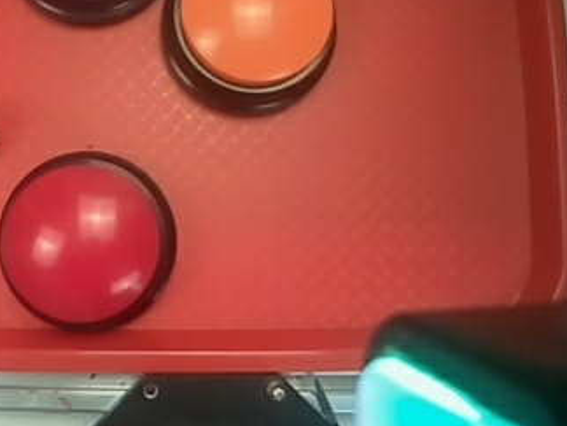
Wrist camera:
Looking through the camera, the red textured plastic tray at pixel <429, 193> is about 31 cm away.
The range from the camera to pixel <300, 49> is 27 cm.
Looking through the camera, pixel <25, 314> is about 27 cm away.
